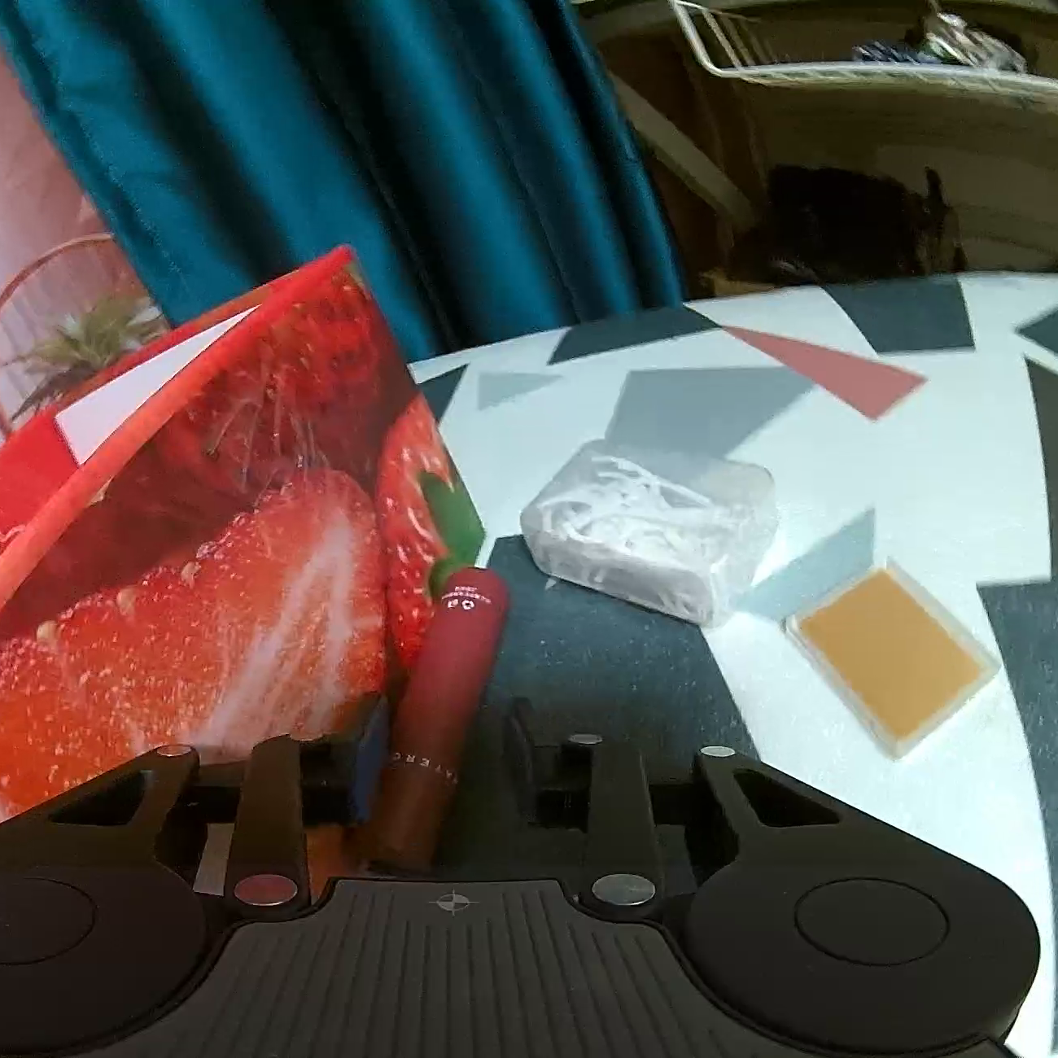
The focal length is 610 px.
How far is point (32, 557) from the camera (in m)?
0.090
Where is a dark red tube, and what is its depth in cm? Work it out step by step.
Pixel: (454, 666)
Edges: (398, 707), (467, 729)
Size in the image = √((467 − 398)² + (729 − 707)²) = 72 px
Physical size ≈ 2.1 cm
Depth = focal length × physical size / size in the image = 610 × 2.1 / 72 = 17.8 cm
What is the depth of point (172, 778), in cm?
7.7
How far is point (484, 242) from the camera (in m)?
0.425
